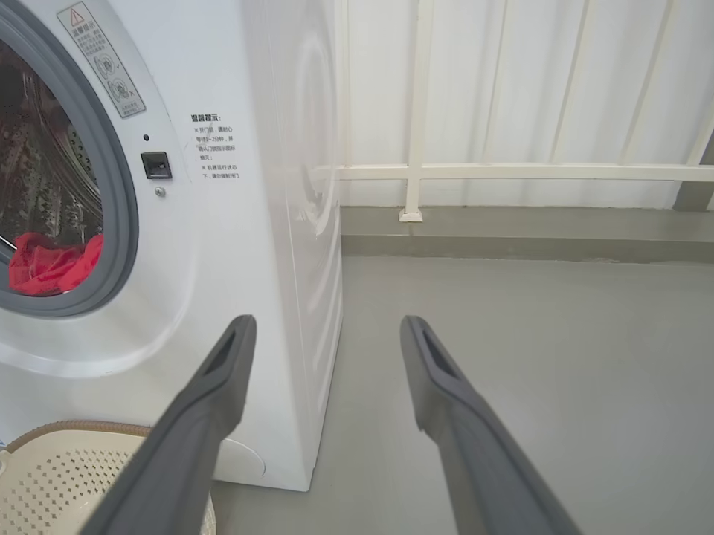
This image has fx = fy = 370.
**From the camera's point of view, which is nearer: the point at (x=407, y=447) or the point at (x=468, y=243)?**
point at (x=407, y=447)

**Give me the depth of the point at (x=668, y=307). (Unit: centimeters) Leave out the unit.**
91.5

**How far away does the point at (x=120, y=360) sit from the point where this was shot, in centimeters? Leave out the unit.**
39.0

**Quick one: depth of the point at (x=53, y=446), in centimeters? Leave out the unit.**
42.3

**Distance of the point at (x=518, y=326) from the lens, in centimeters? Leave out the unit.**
85.3

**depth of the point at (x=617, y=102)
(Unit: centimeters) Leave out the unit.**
109.9

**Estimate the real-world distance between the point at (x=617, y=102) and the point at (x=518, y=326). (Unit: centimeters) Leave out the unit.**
72.8

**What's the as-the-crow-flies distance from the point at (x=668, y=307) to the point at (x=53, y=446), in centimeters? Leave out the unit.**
124.4

